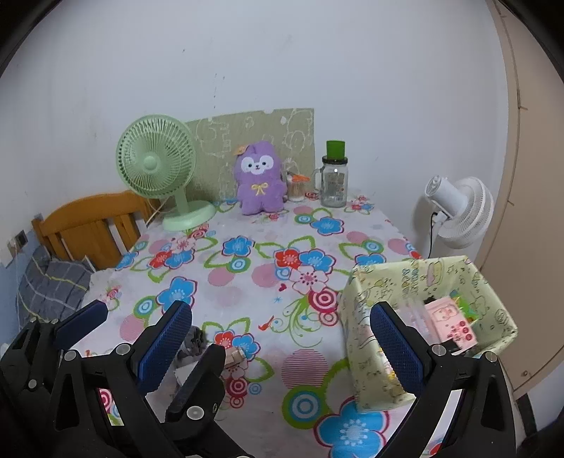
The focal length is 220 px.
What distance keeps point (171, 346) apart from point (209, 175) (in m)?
0.67

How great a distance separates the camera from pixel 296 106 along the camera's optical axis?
567mm

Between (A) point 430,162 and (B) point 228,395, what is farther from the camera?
(A) point 430,162

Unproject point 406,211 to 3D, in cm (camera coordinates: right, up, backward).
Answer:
(52.2, 12.3, -78.4)

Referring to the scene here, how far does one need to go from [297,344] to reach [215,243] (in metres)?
0.31

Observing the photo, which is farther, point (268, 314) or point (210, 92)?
point (210, 92)

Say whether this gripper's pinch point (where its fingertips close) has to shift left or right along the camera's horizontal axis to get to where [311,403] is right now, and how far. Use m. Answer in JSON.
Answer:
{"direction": "right", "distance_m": 0.035}

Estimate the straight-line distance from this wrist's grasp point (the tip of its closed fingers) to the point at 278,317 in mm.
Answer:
194

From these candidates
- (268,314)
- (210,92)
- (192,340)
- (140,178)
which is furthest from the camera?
(210,92)

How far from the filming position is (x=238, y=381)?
225 mm

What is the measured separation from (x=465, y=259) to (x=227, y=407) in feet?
1.22

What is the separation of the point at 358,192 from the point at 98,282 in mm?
930

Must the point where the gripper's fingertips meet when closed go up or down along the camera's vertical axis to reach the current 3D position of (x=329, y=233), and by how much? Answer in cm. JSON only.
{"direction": "up", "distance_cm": 5.4}

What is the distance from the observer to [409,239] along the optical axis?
0.86 m

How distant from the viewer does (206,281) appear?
1.258 ft

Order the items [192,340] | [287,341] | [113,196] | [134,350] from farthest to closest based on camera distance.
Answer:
1. [113,196]
2. [287,341]
3. [192,340]
4. [134,350]

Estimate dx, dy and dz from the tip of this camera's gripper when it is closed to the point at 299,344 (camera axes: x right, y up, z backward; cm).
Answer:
(2.4, -10.1, -13.7)

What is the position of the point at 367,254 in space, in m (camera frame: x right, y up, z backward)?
(0.177, -0.027, -0.414)

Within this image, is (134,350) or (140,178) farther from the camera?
(140,178)

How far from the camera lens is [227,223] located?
1.860 feet

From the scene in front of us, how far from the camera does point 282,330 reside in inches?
11.35

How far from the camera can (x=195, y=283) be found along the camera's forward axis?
0.38 m

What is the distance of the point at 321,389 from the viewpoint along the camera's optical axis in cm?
21.0

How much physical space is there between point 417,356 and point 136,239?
0.92 meters

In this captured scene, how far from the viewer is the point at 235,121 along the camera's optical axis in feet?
1.91

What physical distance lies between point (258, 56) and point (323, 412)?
80.1 cm

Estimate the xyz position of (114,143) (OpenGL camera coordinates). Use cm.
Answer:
(-59.6, 35.2, -55.0)
